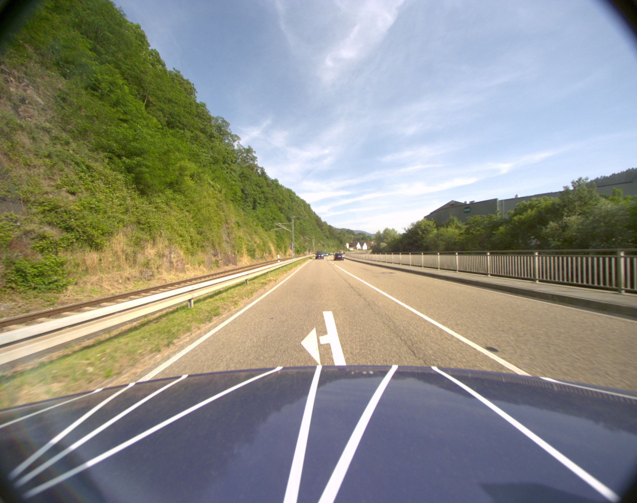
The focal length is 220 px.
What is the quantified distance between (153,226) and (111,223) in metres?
3.62

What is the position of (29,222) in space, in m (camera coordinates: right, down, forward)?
(-11.65, -1.24, 8.97)

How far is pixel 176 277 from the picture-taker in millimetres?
17261

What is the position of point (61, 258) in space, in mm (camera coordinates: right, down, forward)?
(-11104, 218, 9613)

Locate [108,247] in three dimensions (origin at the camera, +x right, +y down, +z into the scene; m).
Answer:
(-11.09, -0.35, 11.76)

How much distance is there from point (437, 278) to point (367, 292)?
5.56 m

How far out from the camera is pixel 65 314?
692 centimetres

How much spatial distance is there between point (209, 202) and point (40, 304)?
21.9m

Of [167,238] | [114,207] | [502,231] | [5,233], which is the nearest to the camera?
[5,233]

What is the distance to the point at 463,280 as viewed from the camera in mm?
10500

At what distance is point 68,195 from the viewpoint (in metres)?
11.0

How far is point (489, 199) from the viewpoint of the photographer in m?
61.8

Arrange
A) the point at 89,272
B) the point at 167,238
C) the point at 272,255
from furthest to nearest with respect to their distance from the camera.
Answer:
1. the point at 272,255
2. the point at 167,238
3. the point at 89,272

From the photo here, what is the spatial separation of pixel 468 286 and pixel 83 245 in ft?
59.6

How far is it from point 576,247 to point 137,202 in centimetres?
4248

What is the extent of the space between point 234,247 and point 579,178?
4447 cm

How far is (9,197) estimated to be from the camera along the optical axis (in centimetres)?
875

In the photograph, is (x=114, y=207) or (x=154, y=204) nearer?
(x=114, y=207)

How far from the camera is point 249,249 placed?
124 ft

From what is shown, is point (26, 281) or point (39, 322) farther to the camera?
point (26, 281)

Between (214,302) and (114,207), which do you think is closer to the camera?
(214,302)

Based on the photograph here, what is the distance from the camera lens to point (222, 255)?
26834 mm

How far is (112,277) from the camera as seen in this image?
461 inches
